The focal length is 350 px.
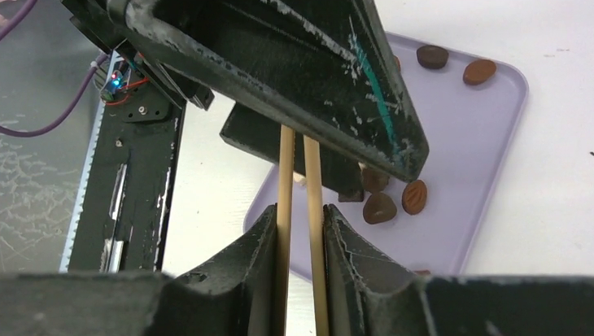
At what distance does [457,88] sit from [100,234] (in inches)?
17.87

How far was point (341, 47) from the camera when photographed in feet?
0.313

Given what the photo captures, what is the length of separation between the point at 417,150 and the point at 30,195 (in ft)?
1.758

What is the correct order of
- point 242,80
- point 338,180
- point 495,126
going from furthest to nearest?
point 495,126 → point 338,180 → point 242,80

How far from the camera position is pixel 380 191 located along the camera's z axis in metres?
0.358

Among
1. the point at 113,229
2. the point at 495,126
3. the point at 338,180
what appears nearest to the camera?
the point at 338,180

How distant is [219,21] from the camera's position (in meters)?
0.090

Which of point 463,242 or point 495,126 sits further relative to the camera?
point 495,126

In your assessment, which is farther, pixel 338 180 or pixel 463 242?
pixel 463 242

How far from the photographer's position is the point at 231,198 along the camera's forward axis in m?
0.410

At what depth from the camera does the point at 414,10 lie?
0.446 m

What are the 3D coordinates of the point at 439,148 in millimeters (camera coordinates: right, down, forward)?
(154, -21, 376)

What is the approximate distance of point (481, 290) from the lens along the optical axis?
0.033 meters

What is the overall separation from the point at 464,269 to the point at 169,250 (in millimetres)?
313

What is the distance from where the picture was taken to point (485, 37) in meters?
0.412

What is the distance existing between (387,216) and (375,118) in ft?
0.864

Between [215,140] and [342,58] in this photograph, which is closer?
[342,58]

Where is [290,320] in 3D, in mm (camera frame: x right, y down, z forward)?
(-6, 153, 350)

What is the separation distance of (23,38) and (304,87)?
69.5 centimetres

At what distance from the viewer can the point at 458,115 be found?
0.384m

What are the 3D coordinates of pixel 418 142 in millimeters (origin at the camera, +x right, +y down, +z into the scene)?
(35, -7, 100)

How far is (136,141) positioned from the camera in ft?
1.521

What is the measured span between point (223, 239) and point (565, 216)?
1.145 feet
